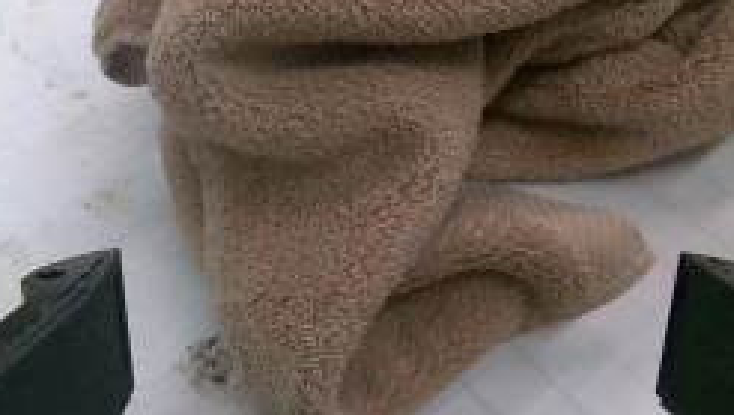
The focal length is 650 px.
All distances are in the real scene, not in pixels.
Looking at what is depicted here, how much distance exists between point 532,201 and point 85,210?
5.60 inches

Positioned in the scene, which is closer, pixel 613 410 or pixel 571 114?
pixel 613 410

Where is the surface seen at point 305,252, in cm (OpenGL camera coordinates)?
(-1.5, -1.1, -15.5)

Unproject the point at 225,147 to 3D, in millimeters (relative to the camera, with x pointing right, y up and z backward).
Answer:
(-37, 15, -167)

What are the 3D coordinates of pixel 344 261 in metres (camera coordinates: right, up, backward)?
(-0.005, -0.012, -0.149)

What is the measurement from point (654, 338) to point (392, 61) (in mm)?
111

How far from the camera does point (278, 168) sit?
0.169 metres

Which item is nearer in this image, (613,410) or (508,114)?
(613,410)

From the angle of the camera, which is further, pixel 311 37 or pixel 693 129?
pixel 693 129

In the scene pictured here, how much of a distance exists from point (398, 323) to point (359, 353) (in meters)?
0.014

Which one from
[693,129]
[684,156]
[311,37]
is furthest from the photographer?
[684,156]

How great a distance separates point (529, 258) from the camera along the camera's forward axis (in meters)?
0.169

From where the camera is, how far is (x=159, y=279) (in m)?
0.196

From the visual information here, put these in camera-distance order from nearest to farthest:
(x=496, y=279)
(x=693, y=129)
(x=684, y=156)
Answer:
(x=496, y=279) < (x=693, y=129) < (x=684, y=156)

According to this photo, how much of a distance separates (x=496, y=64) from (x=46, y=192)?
0.152 metres

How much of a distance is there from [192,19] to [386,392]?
0.334 feet

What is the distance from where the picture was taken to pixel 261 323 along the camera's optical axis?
0.153 m

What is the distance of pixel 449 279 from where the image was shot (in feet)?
0.584

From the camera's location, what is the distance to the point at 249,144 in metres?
0.157

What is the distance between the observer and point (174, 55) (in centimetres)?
14.5

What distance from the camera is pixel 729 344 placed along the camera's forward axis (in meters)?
0.087

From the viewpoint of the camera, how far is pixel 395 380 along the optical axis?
168 millimetres
